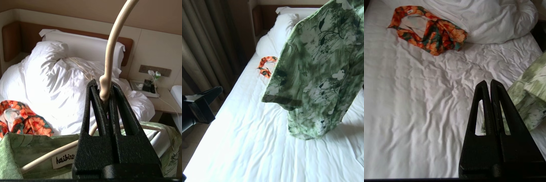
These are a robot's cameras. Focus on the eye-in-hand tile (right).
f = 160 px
Q1. Hey, which is nearer the camera, the surface at [385, 81] or the surface at [487, 19]?
A1. surface at [385, 81]

Q2. Checking: how far is the small orange-and-dark-green patterned garment at [427, 28] from my camera right now? (Unit: centimeters) Digits only.
A2. 88.5

Q3. depth of the surface at [367, 110]
(Unit: centimeters) Digits only.
A3. 67.6

Q4. Quick one: depth of the surface at [508, 10]? (Unit: centimeters) Digits only.
A4. 98.4

Q5. What's the range from the camera to the surface at [442, 79]? (Unit: centimeters) Digits only.
A5. 82.7

